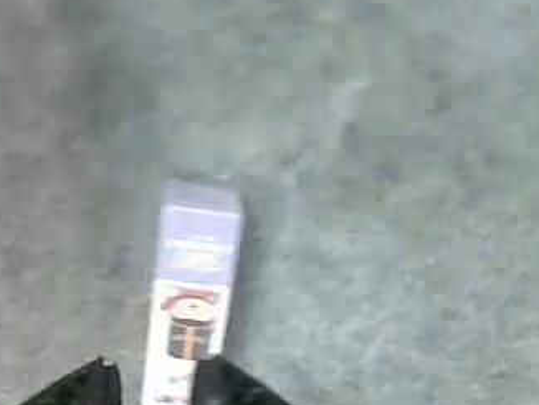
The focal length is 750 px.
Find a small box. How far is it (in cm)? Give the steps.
Location: (195, 286)
Opposite edges: (150, 307), (229, 315)
Span in the image = √((229 − 150)² + (315 − 307)²) = 79 px
True span ≈ 1.7 cm
Distance = focal length × true span / span in the image = 750 × 1.7 / 79 = 16.1 cm
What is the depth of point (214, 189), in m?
0.161
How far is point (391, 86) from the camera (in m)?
0.149
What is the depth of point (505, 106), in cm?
14.9
